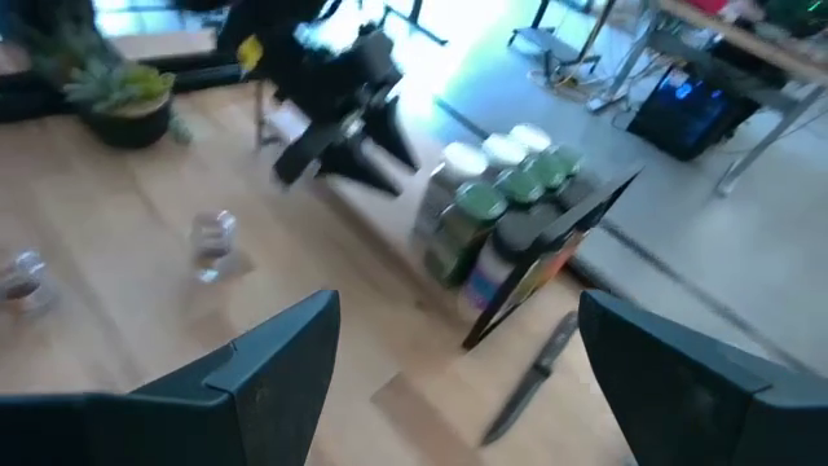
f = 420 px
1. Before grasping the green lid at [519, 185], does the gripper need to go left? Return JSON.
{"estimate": false}
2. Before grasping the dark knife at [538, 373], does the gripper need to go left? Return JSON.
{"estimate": false}
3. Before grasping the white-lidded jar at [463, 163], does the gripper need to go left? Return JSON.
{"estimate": false}
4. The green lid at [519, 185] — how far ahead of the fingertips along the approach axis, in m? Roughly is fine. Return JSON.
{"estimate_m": 0.30}
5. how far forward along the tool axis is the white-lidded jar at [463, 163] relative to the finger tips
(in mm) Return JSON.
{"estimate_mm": 312}
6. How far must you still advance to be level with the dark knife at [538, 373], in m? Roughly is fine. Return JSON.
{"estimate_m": 0.27}
